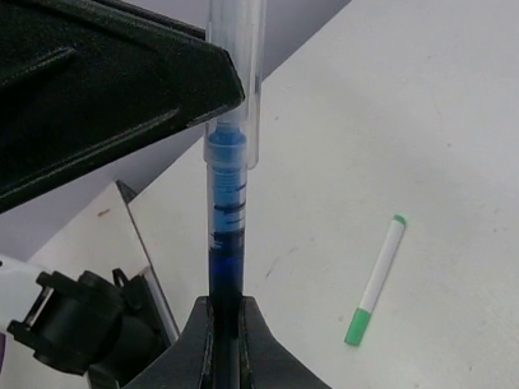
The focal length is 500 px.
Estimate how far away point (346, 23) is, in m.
0.633
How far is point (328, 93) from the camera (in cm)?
58.6
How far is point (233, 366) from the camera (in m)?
0.141
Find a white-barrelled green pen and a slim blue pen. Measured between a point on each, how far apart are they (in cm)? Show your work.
White-barrelled green pen: at (381, 268), depth ≈ 43.4 cm
Slim blue pen: at (237, 0), depth ≈ 9.9 cm
Offset in the image plane ≈ 14.7 cm
Depth offset = 43.4 − 9.9 = 33.5 cm
Distance = √(offset in the image plane² + depth offset²) = √(14.7² + 33.5²) = 36.6 cm
